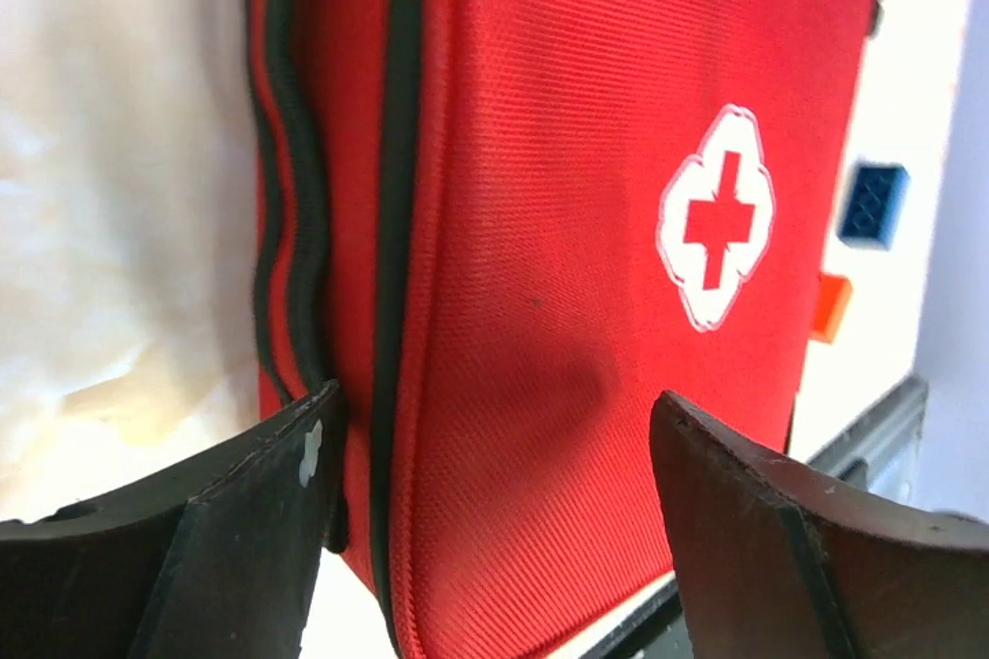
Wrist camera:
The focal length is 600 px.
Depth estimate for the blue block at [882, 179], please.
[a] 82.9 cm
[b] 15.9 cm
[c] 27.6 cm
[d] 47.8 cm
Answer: [d]
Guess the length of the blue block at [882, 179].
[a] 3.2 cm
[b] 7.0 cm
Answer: [b]
